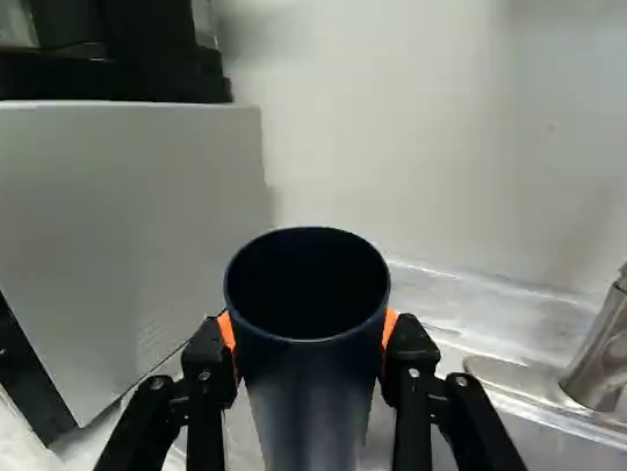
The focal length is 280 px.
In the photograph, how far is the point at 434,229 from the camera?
447mm

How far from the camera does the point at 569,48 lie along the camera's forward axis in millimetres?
319

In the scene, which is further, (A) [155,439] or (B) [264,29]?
(B) [264,29]

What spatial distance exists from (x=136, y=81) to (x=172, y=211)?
134 millimetres

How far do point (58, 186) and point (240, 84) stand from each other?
374 mm

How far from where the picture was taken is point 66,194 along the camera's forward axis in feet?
0.73

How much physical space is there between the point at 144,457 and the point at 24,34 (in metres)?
0.44

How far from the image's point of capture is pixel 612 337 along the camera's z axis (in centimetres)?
28.0

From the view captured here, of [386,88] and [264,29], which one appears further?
[264,29]

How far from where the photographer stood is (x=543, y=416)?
0.31 meters

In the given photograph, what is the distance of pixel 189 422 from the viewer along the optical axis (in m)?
0.10

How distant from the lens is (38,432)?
0.23 m

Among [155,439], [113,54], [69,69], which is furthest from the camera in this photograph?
[113,54]

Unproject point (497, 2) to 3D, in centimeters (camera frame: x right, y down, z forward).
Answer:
(21.2, -26.7, 33.3)

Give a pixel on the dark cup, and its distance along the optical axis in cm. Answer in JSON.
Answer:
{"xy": [312, 406], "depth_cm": 10.8}

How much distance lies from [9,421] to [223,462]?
1.298ft

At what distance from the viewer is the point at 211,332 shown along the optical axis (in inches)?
5.15

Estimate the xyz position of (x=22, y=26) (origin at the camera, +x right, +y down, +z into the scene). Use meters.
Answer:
(-0.312, -0.224, 0.289)
